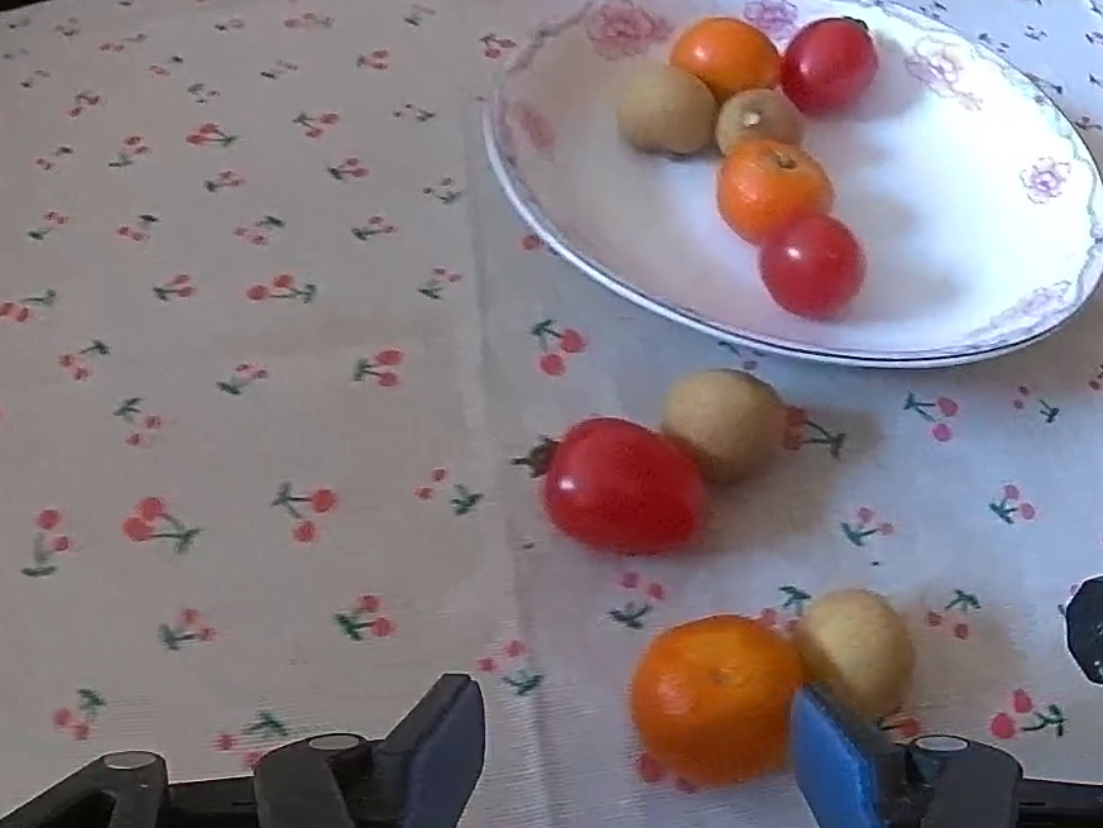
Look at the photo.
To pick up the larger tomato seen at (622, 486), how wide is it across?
Approx. 3.6 centimeters
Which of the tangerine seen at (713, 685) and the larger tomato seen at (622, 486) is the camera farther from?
The larger tomato
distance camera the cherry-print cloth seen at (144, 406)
Approx. 22.0 centimeters
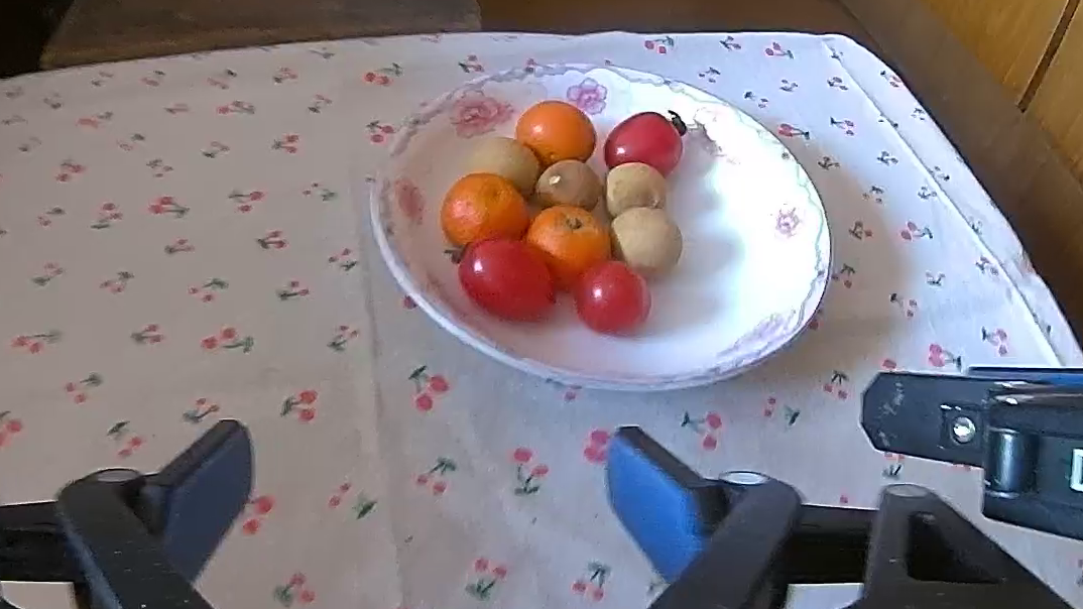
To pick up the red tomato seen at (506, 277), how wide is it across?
Approx. 3.4 centimeters
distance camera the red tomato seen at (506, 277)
Approx. 27.0 centimeters
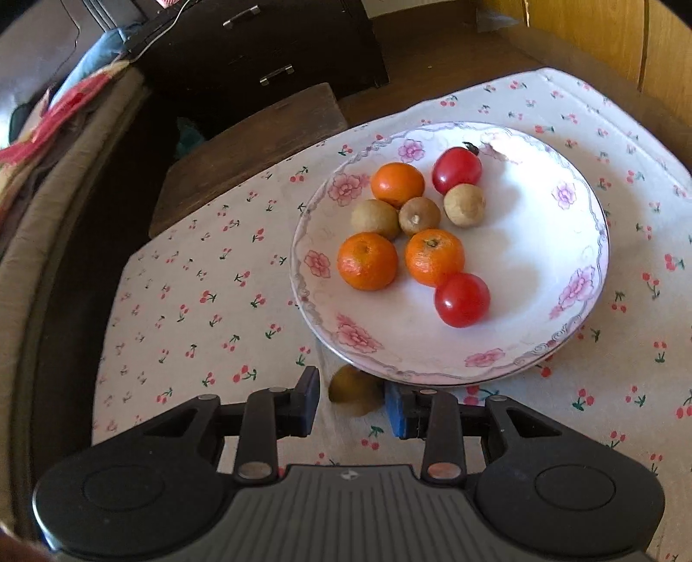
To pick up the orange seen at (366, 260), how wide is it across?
Approx. 3.5 centimeters
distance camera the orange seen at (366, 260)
Approx. 17.6 centimeters
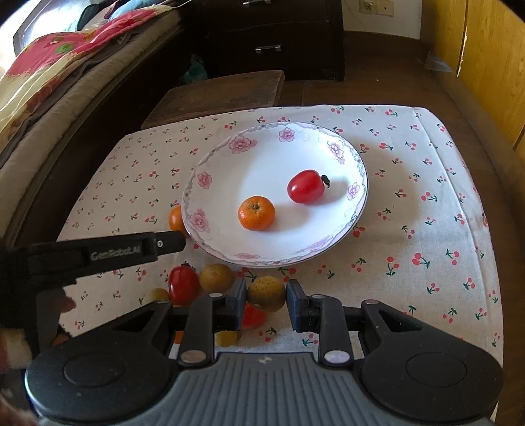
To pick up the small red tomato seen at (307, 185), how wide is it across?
Approx. 3.6 centimeters
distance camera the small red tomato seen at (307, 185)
Approx. 22.4 centimeters
